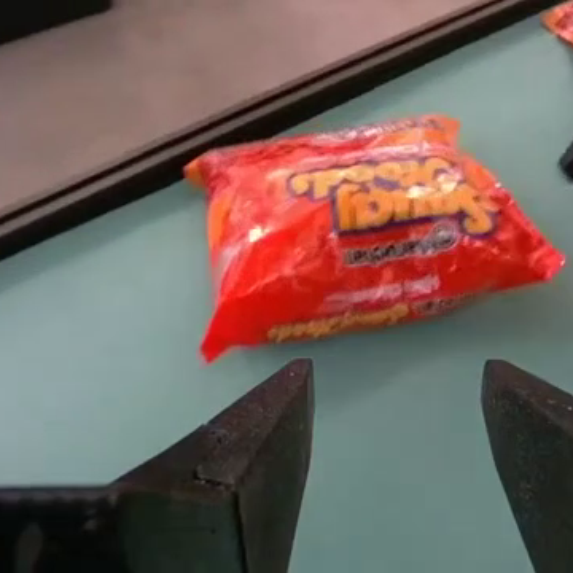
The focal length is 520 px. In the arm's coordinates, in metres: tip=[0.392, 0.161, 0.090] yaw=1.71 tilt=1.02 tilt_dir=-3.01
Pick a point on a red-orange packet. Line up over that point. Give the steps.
Red-orange packet: at (365, 226)
Spot straight below the gripper: (379, 510)
Error right in the image: about -0.004 m
Error up in the image: about 0.100 m
Image right, in the arm's axes = (cos(yaw), sin(yaw)) = (cos(1.71), sin(1.71)) = (-0.139, 0.990)
Image up, in the arm's axes = (-sin(yaw), cos(yaw)) = (-0.990, -0.139)
Move = error right * image right + error up * image up = -0.004 * (-0.139, 0.990) + 0.100 * (-0.990, -0.139) = (-0.098, -0.018) m
Goal = tip + move = (0.392, 0.161) + (-0.098, -0.018) = (0.294, 0.143) m
Distance to move = sqrt((-0.098)^2 + (-0.018)^2) = 0.100 m
Already lined up (within 0.02 m)? 0.100 >= 0.02, so no
